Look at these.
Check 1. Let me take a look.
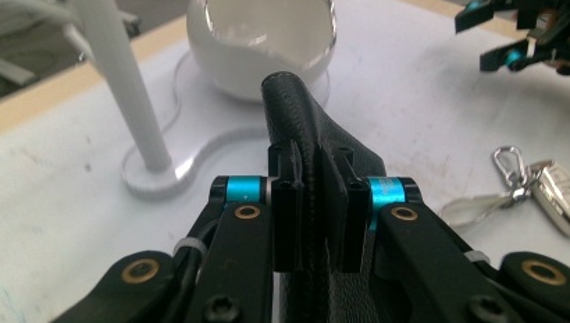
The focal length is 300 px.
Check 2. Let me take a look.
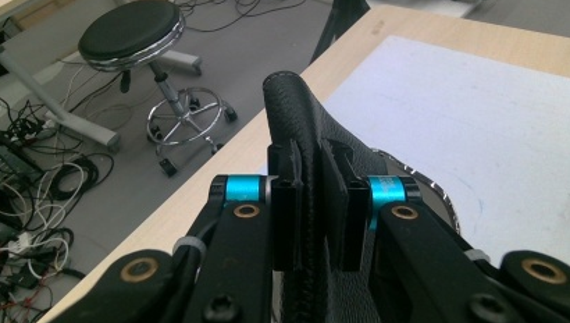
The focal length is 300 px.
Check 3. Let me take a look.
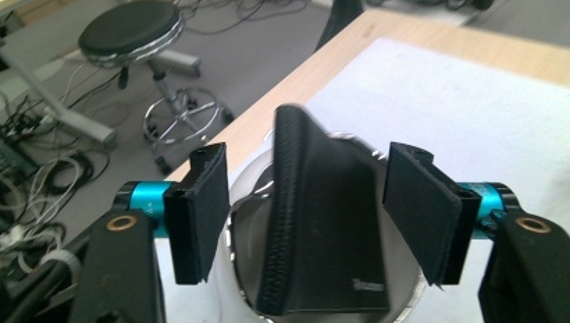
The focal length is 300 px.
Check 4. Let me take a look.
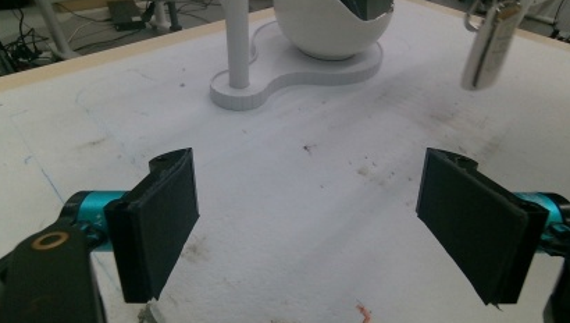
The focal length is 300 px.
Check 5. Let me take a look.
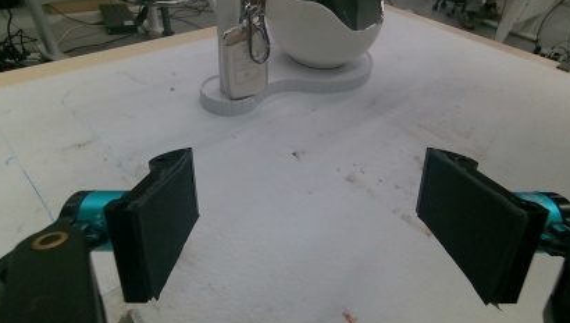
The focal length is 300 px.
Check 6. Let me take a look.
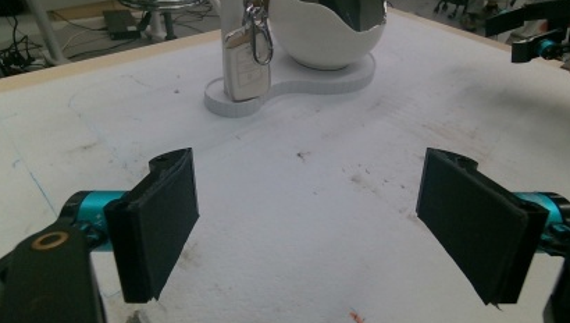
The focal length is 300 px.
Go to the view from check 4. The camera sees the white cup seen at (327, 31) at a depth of 30.8 centimetres.
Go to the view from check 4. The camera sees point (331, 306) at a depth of 16.9 centimetres.
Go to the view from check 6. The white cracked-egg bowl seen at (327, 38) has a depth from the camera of 30.9 centimetres.
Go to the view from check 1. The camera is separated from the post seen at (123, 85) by 18.0 centimetres.
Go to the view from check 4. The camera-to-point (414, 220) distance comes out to 21.7 centimetres.
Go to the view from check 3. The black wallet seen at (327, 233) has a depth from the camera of 15.9 centimetres.
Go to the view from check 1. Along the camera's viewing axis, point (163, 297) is 5.3 centimetres out.
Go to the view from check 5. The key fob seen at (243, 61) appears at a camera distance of 28.3 centimetres.
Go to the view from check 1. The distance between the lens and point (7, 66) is 119.6 centimetres.
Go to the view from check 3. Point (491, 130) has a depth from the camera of 32.5 centimetres.
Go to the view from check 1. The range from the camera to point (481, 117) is 33.3 centimetres.
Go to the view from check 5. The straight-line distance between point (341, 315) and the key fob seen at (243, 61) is 22.4 centimetres.
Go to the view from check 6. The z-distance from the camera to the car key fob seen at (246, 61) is 28.3 centimetres.
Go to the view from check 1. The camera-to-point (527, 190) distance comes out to 26.4 centimetres.
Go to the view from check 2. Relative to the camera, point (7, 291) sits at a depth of 96.4 centimetres.
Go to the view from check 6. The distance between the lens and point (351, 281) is 18.2 centimetres.
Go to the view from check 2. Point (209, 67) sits 156.0 centimetres from the camera.
